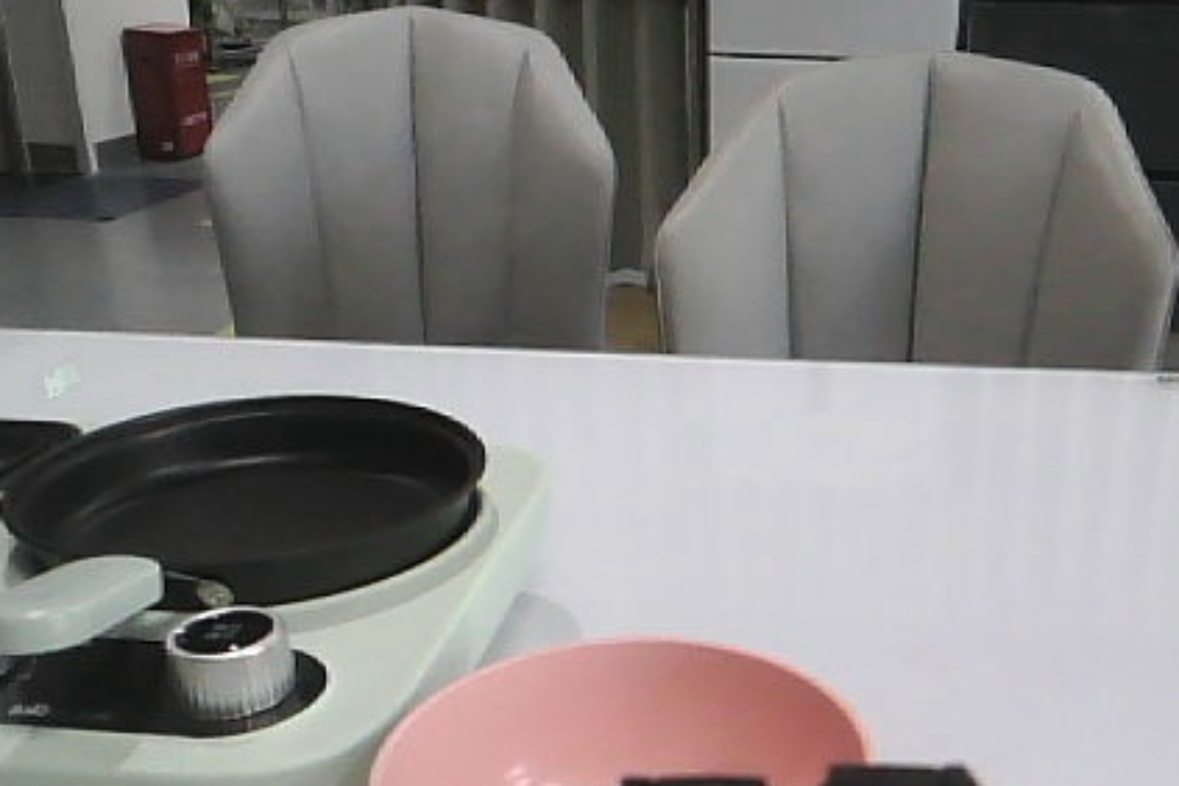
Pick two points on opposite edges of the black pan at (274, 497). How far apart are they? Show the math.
Real size: about 16.0 cm
Edge pixels: (4, 500), (475, 500)
Size in pixels = 475 - 4 = 471 px
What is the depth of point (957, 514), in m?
0.678
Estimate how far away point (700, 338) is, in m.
1.290
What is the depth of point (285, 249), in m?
1.695
